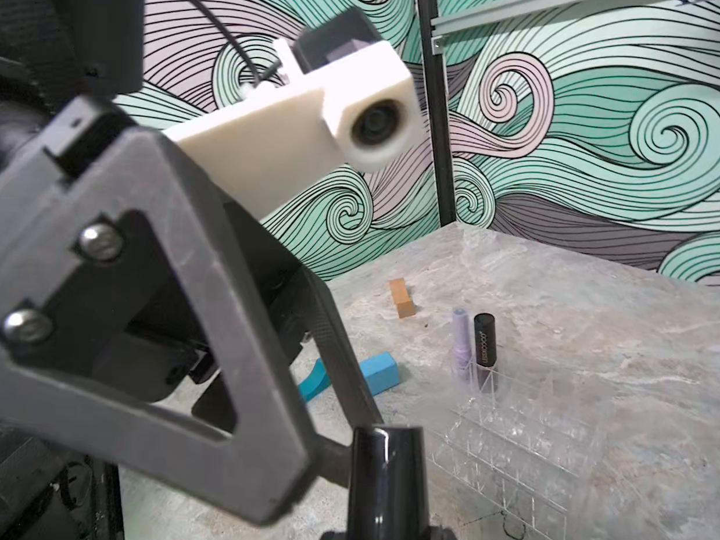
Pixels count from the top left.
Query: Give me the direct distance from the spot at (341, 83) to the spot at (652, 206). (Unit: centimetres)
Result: approx 60.0 centimetres
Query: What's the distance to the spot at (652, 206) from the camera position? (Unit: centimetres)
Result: I'd estimate 53.9 centimetres.
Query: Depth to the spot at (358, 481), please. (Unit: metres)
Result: That's 0.088 metres.
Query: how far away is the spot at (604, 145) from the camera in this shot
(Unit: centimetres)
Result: I'd say 56.7 centimetres.
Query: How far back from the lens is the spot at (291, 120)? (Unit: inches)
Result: Approximately 4.8 inches.
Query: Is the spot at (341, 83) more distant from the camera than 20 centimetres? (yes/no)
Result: No
